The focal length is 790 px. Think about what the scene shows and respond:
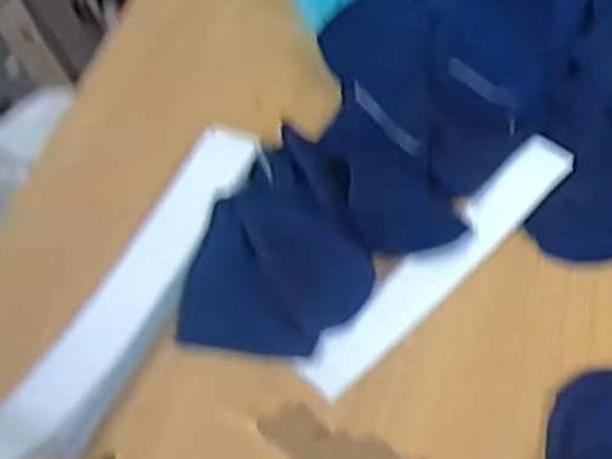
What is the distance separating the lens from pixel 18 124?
4.017 ft

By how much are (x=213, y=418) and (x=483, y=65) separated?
284mm

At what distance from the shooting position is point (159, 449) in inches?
18.23

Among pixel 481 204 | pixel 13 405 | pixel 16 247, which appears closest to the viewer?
pixel 13 405

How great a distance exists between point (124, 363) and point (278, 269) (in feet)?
0.330

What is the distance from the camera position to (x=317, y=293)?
18.92 inches

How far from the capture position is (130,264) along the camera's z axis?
19.76 inches

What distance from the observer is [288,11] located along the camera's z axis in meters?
0.636

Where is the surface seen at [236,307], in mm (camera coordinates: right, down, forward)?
(-38, 47, 491)

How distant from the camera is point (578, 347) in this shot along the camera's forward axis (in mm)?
443

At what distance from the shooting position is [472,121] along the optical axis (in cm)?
51.9

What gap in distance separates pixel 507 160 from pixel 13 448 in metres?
0.325

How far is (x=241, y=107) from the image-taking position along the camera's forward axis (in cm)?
58.8

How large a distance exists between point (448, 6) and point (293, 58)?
0.124 meters

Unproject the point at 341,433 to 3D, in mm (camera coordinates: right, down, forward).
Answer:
(21, 114, 445)

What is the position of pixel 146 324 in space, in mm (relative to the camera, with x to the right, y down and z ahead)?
(-89, 57, 497)

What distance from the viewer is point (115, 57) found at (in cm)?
63.7

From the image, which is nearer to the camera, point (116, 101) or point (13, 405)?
point (13, 405)

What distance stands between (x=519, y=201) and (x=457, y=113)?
0.072 meters

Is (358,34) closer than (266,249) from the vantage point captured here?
No

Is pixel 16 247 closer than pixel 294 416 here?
No

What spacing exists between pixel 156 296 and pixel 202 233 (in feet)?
0.153

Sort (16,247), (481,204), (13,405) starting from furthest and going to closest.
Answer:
1. (16,247)
2. (481,204)
3. (13,405)
